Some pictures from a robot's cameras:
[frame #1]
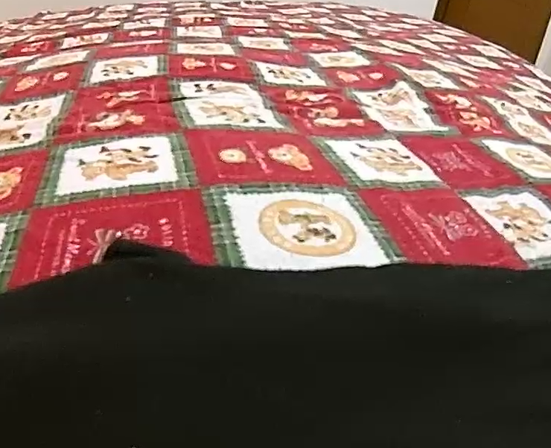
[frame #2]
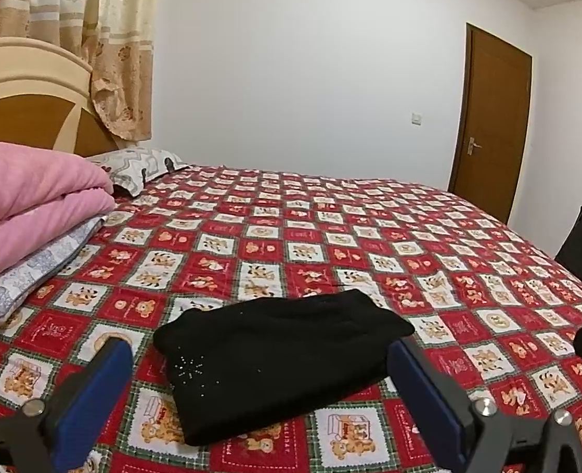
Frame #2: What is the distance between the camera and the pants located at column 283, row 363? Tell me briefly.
Estimated at 32.6 cm.

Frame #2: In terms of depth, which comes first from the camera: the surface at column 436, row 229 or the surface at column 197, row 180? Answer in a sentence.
The surface at column 436, row 229 is closest.

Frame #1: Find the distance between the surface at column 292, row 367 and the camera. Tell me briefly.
Looks like 13.8 cm.

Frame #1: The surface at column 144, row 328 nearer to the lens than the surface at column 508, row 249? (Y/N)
Y

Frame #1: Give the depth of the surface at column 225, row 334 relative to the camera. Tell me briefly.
About 14.3 cm from the camera.

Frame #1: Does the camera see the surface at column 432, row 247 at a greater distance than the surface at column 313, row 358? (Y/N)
Y

